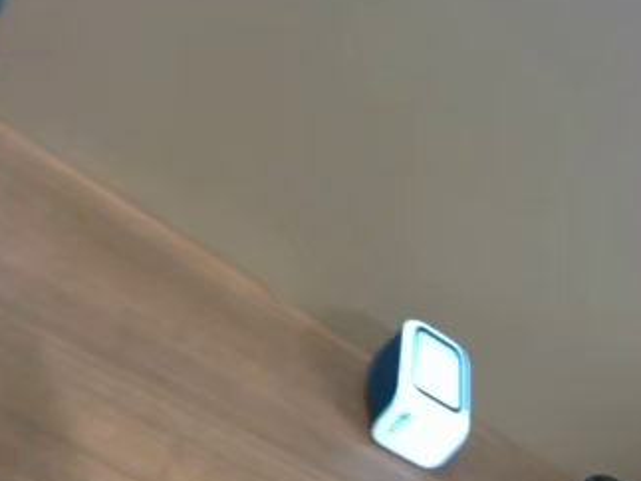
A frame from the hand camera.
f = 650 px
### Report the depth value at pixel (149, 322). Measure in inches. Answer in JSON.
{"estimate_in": 21}

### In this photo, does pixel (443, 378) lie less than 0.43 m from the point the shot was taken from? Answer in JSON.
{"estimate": false}

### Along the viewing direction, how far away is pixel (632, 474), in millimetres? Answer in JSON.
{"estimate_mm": 845}

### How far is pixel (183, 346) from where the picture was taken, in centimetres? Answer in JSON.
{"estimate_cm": 55}

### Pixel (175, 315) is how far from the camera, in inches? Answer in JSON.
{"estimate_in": 23}

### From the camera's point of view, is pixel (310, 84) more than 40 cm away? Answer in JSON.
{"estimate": true}

